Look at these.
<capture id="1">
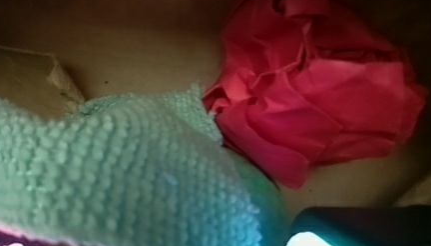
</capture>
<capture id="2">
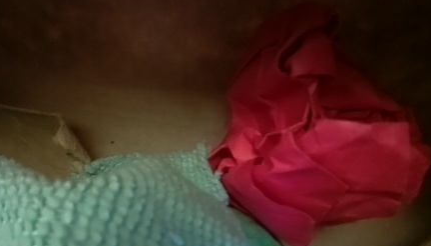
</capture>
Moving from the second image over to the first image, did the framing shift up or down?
down
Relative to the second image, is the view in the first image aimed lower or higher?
lower
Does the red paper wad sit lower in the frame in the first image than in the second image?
no
